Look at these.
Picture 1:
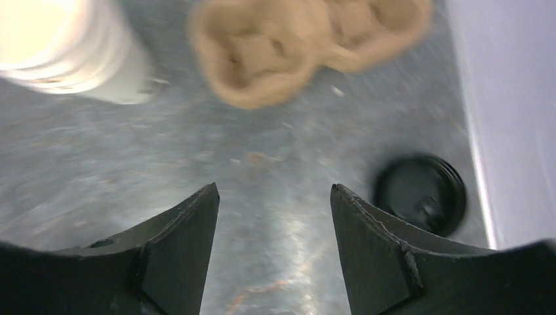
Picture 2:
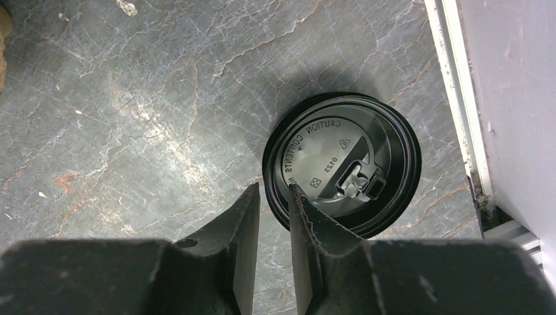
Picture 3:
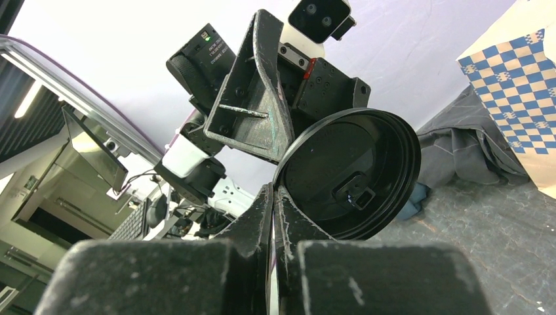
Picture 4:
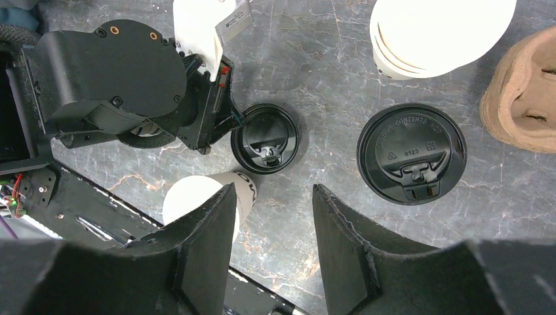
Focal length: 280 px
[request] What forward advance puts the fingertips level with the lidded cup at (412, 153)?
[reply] 7.1 cm
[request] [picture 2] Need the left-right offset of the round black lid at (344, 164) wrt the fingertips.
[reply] 4.4 cm right
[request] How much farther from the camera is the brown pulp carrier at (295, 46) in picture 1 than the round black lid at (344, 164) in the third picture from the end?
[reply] 8.8 cm
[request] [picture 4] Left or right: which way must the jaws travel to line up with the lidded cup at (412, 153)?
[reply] right
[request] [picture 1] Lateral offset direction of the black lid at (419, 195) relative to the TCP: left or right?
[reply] right
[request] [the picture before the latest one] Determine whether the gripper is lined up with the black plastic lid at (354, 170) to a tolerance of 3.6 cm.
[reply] no
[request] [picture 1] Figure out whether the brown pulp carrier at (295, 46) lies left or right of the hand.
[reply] right
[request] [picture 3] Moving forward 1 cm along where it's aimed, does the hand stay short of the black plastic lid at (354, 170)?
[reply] yes
